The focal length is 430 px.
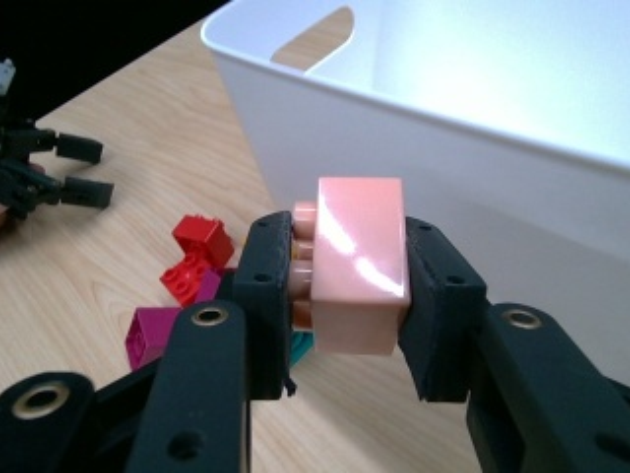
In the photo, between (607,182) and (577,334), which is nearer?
(607,182)

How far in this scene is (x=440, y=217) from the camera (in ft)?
0.537

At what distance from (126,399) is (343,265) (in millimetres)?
48

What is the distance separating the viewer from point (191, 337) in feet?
0.213

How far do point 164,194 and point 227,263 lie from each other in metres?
0.117

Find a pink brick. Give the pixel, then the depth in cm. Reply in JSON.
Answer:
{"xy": [359, 261], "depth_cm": 9.3}

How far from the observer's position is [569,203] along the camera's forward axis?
0.390ft

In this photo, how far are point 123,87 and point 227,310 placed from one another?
0.563m

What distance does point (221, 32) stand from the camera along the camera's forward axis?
22.5 centimetres

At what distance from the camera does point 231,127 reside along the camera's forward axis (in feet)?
1.396

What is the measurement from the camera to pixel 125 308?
0.983 feet

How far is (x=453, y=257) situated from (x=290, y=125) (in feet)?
0.418

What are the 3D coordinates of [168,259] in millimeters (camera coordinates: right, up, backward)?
(-111, -17, -322)

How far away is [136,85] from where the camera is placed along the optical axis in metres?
0.537

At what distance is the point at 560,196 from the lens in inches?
4.71

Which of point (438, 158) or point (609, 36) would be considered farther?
point (609, 36)

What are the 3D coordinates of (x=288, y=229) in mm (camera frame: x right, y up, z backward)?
(-6, 2, -101)
